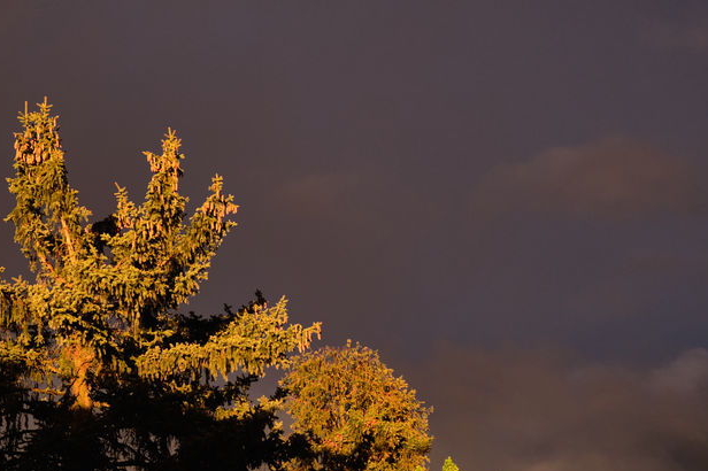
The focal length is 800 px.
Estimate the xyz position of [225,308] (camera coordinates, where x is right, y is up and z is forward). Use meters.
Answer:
(-3.84, -2.16, 23.86)

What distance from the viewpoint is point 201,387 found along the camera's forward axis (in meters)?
21.1

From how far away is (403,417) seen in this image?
44133 millimetres

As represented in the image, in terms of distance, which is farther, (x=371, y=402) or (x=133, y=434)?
(x=371, y=402)

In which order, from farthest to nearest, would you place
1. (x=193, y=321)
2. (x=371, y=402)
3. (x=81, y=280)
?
1. (x=371, y=402)
2. (x=193, y=321)
3. (x=81, y=280)

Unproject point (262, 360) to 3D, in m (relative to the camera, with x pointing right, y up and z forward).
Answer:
(-2.45, -3.25, 21.38)

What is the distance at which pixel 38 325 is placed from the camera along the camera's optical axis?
2154 centimetres

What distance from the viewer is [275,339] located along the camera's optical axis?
21287mm

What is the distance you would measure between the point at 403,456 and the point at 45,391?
2546 cm

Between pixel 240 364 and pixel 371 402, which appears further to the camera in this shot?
pixel 371 402

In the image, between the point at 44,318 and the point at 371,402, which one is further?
the point at 371,402

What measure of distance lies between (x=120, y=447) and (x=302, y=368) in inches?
979

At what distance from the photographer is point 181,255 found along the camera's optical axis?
900 inches

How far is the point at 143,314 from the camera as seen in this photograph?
22.7 metres

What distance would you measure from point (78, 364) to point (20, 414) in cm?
196

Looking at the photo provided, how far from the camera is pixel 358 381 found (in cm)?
4391

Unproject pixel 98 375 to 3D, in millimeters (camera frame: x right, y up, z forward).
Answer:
(-6582, -3578, 20548)

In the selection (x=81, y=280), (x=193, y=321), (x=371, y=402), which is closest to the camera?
(x=81, y=280)

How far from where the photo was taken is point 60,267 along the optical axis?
2319 cm

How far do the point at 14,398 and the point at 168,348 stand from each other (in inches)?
155

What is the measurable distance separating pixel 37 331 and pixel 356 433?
23.3 m

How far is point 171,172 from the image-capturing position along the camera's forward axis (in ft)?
74.6

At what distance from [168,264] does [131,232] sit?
5.65 feet
